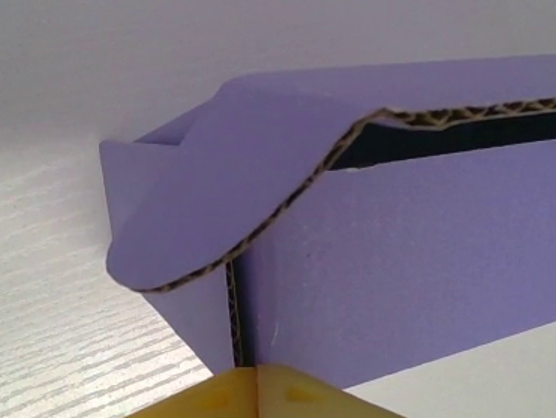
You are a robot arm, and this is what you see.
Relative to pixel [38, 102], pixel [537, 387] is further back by 12.1 cm.
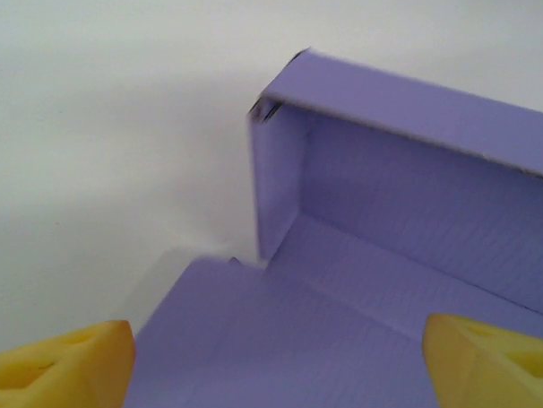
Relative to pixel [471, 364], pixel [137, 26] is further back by 20.2 cm.
